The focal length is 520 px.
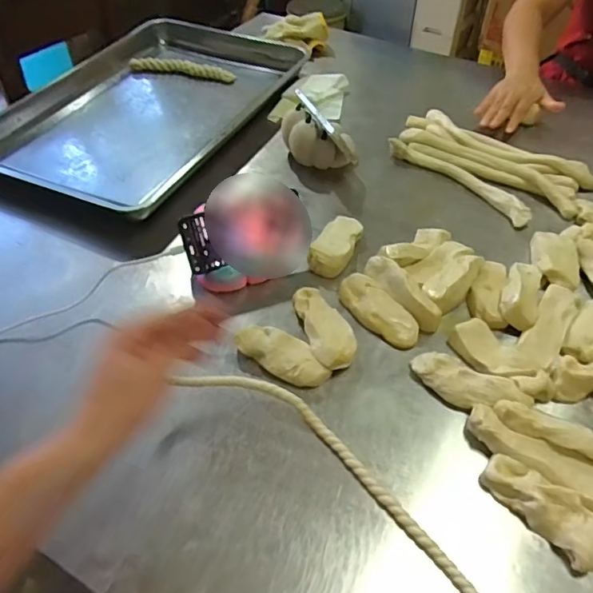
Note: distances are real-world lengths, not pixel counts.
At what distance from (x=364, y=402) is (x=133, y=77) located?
3.038 ft

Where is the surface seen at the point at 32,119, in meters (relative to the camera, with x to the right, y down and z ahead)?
(-0.518, -0.347, 1.023)

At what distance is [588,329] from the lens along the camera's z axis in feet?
2.047

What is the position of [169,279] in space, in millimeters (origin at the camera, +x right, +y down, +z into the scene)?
(-183, -25, 750)

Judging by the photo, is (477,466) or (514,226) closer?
(477,466)

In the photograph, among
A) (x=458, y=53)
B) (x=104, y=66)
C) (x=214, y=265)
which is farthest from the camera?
(x=458, y=53)

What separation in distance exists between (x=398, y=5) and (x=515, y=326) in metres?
2.149

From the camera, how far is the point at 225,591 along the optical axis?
17.75 inches

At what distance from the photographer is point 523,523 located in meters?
0.491

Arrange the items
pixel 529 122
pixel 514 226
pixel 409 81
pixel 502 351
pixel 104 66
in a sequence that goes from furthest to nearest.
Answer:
pixel 409 81 > pixel 104 66 > pixel 529 122 > pixel 514 226 > pixel 502 351

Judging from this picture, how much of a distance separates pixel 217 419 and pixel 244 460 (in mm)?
56

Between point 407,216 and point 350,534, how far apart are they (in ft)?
1.568

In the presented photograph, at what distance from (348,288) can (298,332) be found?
0.088 m

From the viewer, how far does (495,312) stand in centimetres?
64.7

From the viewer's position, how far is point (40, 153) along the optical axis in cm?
96.3

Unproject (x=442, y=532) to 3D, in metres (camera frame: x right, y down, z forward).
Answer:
(0.137, 0.222, 0.490)

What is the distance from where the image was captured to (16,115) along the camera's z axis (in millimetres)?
1021

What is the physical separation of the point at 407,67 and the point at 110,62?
1.331 m

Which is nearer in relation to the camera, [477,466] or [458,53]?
[477,466]

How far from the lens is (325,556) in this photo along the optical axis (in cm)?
47.0

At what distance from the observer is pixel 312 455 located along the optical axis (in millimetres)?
537

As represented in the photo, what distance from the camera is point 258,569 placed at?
46.2 cm

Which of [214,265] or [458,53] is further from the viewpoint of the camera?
[458,53]
